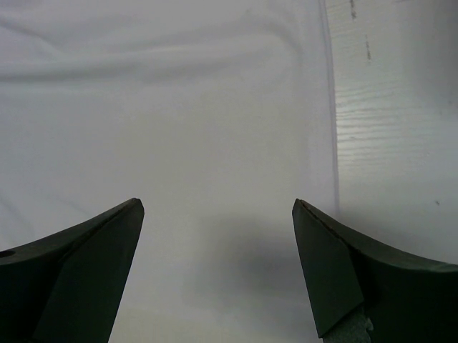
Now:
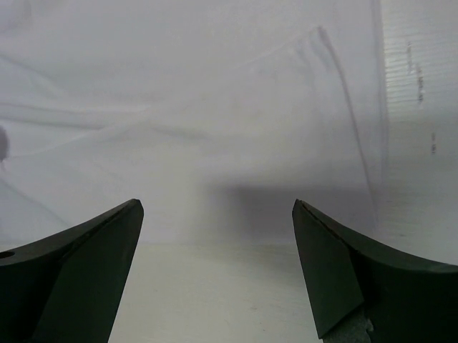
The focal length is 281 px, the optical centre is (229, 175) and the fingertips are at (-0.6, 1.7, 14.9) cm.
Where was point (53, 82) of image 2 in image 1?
[53, 43]
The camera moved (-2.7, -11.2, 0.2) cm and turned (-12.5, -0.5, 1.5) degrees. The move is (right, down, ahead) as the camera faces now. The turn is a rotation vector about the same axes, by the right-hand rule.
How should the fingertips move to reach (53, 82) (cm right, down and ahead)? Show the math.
Same point in image 1: (53, 43)
Lens distortion: small
With the camera's turn undone = (53, 43) rotated by (12.5, 0.5, -1.5) degrees = (27, -35)
Parallax in y = -35 - 82 = -117 px
Pixels from centre = -35 - 175 = -210 px
Depth = (focal length * move down - pixels from centre * move ahead) / parallax = (281 * (-11.2) - (-210) * 0.2) / (-117) = (-3147.2 - (-42)) / (-117) = -3105.2 / (-117) = 26.5 cm
Right of the camera ≈ -16.8 cm
Down from the camera ≈ -9.0 cm
From the fingertips = (right, down, depth) - fingertips = (-16.8, -9.0, 26.5) - (-0.6, 1.7, 14.9) = (-16.2, -10.7, 11.6) cm
Between the fingers? no
